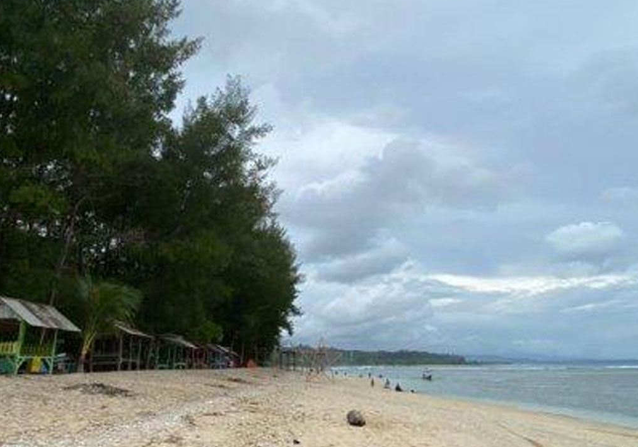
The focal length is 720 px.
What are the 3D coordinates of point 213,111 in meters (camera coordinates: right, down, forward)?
(-5.53, -5.85, 37.47)

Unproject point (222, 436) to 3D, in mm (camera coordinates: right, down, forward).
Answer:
(-1882, 4148, 13899)

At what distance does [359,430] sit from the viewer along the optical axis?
17315 mm

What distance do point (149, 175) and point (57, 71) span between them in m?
9.70

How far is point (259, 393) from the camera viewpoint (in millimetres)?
29465

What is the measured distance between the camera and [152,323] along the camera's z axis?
43.8 m

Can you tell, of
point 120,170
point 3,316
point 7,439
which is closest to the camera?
point 7,439

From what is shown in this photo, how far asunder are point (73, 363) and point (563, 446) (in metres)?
22.8

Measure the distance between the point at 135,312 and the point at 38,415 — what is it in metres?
26.9

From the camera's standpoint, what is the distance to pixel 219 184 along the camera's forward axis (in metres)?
38.5

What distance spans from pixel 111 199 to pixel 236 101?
27.3 feet

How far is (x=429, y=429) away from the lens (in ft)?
67.4

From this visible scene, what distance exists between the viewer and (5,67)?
25017mm

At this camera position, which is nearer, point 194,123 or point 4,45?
point 4,45

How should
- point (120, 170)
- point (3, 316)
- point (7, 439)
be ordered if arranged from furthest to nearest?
point (120, 170) → point (3, 316) → point (7, 439)

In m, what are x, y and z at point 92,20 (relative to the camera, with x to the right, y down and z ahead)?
(-8.73, -7.85, 27.66)

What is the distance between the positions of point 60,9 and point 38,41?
2717mm

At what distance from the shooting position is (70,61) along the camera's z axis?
2598cm

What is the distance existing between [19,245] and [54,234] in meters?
4.46

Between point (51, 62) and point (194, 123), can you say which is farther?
point (194, 123)

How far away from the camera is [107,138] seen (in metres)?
28.5

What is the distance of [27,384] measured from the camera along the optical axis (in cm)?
1928

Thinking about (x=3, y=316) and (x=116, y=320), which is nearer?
(x=3, y=316)
